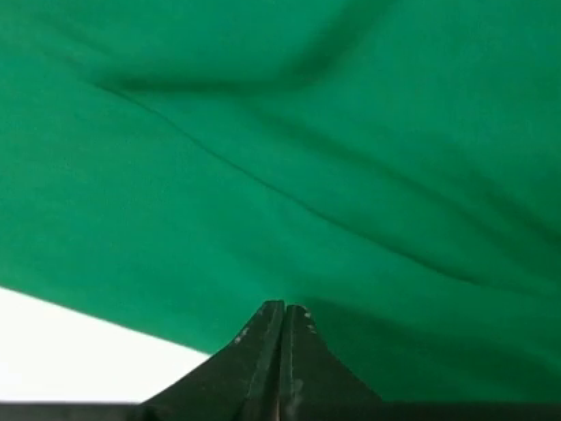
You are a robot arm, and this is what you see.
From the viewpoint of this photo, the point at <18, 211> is 22.4 cm away.
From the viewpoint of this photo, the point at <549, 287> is 12.5 cm away.
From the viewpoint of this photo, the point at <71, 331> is 21.9 cm away.
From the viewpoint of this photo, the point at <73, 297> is 21.9 cm away.
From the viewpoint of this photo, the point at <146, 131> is 18.5 cm away.
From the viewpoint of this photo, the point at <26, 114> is 21.2 cm away.
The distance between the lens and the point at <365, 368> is 15.0 cm.
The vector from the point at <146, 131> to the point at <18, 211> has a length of 7.8 cm.
